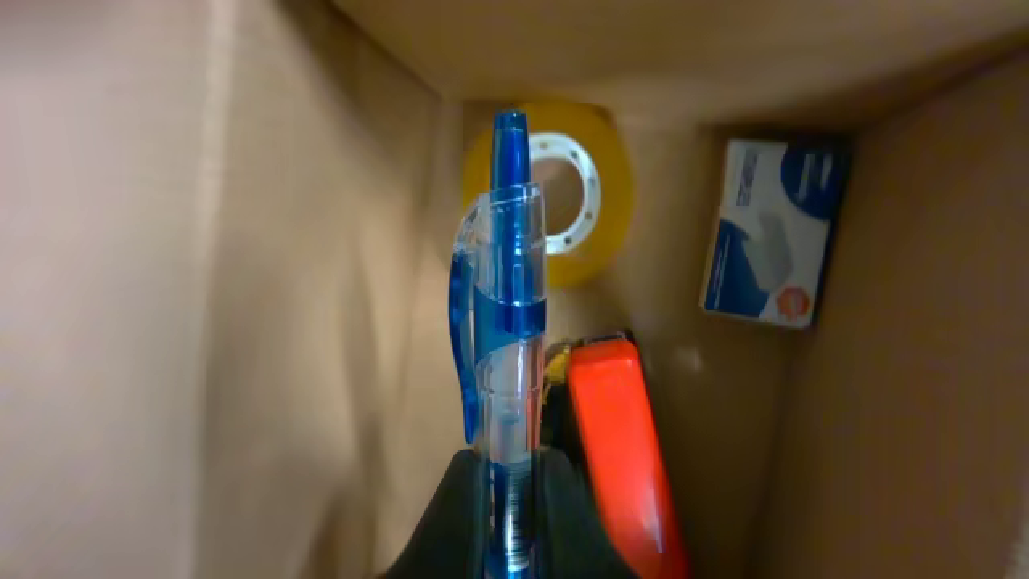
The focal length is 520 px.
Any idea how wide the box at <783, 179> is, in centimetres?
3.0
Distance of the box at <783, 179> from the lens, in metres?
0.147
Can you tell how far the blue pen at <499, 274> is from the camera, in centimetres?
7.9
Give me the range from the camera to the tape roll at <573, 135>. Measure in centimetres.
15.9
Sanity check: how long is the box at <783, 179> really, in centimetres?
5.1
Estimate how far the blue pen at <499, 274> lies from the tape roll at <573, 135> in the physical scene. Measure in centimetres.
9.3
